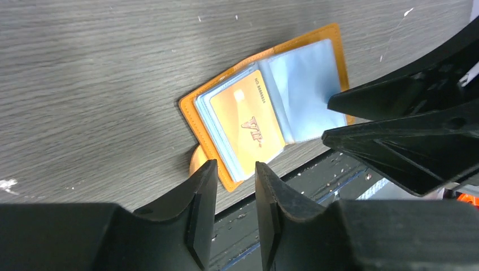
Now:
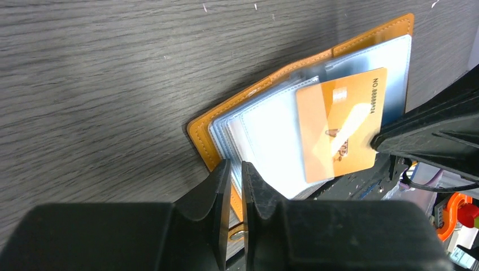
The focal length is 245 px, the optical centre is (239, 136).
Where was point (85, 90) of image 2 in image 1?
[123, 69]
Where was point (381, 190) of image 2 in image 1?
[368, 177]
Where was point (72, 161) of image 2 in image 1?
[113, 114]
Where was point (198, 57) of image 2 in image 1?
[195, 51]
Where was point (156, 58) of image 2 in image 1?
[167, 51]
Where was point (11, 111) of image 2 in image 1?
[82, 79]
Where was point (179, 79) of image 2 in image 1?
[182, 66]
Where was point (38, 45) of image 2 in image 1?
[99, 41]
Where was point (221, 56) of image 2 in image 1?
[212, 51]
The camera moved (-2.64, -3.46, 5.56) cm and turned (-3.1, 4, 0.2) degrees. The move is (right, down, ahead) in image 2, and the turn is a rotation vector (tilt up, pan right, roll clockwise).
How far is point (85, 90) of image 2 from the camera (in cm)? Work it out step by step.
Match in image 1: (123, 69)
Lens distortion: small
With the camera's turn undone = (123, 69) rotated by (3.1, -4, -0.2) degrees = (99, 52)
Parallax in y = 52 - 90 = -38 px
Pixels from centre = 52 - 136 = -84 px
Depth = (focal length × move down - pixels from centre × move ahead) / parallax = (245 × (-3.46) - (-84) × 5.56) / (-38) = (-847.7 - (-467.04)) / (-38) = -380.66 / (-38) = 10.0 cm
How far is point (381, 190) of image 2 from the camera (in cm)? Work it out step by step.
Match in image 1: (368, 177)
Lens distortion: small
With the camera's turn undone = (368, 177) rotated by (3.1, -4, -0.2) degrees = (346, 162)
Parallax in x = 346 - 381 = -35 px
Pixels from centre = 346 - 239 = 107 px
Depth = (focal length × move right - pixels from centre × move ahead) / parallax = (245 × (-2.64) - 107 × 5.56) / (-35) = (-646.8 - 594.92) / (-35) = -1241.72 / (-35) = 35.5 cm
